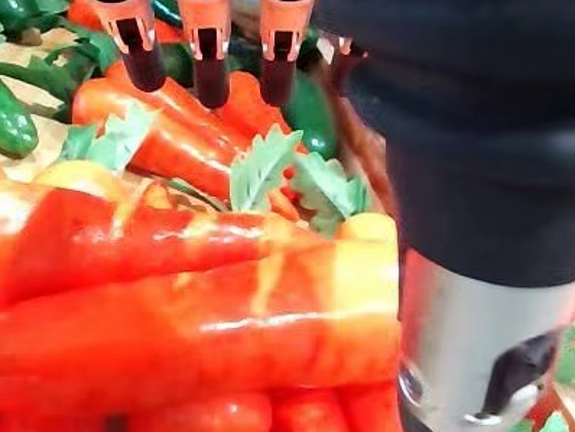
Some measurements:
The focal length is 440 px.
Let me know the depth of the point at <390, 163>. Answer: 6.3 cm from the camera.
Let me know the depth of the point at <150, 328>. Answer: 11.6 cm from the camera.
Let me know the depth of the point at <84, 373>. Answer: 11.0 cm from the camera.
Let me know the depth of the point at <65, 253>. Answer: 10.6 cm from the camera.
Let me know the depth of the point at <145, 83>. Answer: 16.4 cm from the camera.
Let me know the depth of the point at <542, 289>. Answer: 6.2 cm from the camera.
